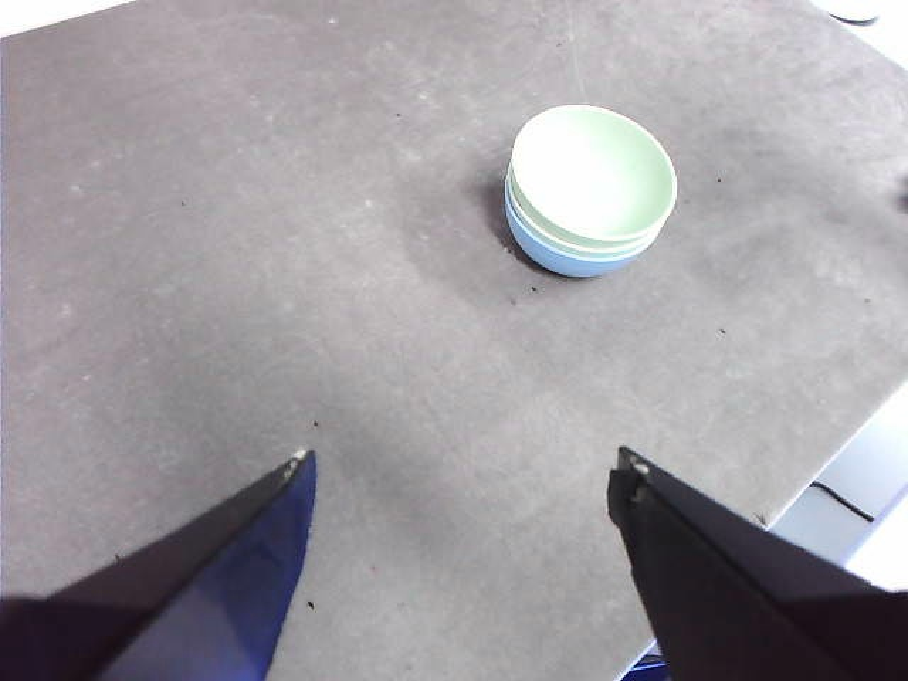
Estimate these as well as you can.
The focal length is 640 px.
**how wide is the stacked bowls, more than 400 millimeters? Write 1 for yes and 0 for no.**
0

